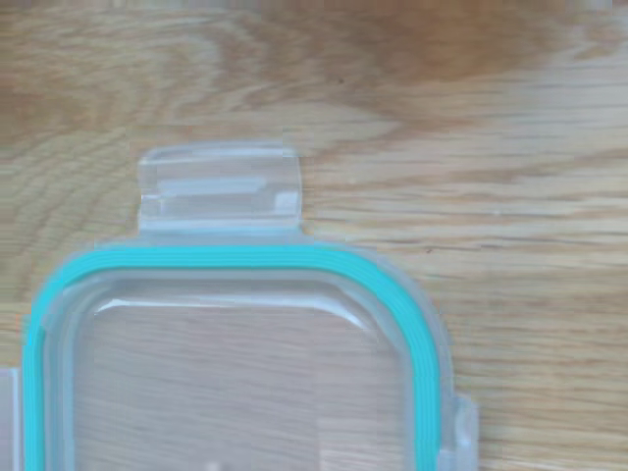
Q1. Say the depth of the lid at (235, 373). (Unit: centimetres)
A1. 17.1 cm

Q2. Please determine how far apart pixel (348, 163) and pixel (37, 403) are. (Unit: centimetres)
A2. 12.5 cm

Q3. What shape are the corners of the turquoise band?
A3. The corners that can be seen are rounded.

Q4. What's the as-the-crow-flies distance from the lid at (235, 373) to pixel (190, 351), in centimetres?
A4. 1.5 cm

Q5. I need to know: is pixel (164, 434) over 9.1 cm from the camera? Yes or no?
A5. Yes

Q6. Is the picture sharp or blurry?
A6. It is rather blurry, with soft detail throughout.

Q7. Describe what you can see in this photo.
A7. A clear plastic lid with a turquoise seal lies on a light wooden surface. It has flaps along its edges, and the lower part of it is cut off by the frame. The wood grain shows through the clear middle.

